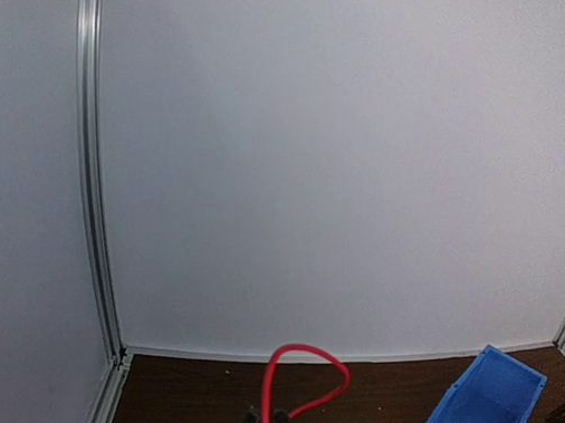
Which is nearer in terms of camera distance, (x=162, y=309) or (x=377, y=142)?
(x=377, y=142)

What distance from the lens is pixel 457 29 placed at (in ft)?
1.87

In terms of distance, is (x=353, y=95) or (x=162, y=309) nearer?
(x=353, y=95)

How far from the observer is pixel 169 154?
24.03 inches

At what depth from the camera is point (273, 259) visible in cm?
69.4

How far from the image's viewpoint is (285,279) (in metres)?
0.71

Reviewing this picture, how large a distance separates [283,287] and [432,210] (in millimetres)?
327

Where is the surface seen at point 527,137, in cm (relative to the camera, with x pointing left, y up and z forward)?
(-50.1, 15.6, 65.2)

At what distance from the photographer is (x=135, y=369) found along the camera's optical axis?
26.22 inches

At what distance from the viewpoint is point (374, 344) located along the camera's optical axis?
0.79 m

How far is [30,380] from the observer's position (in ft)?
1.27

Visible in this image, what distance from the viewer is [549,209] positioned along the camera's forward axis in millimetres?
715

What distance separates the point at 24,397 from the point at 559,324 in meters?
1.24

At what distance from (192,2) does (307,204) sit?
0.40 meters

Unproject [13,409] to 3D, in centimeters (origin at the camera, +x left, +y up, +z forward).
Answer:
(32.9, -24.0, 33.4)

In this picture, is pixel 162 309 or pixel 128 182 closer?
pixel 128 182

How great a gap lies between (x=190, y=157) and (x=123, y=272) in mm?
267
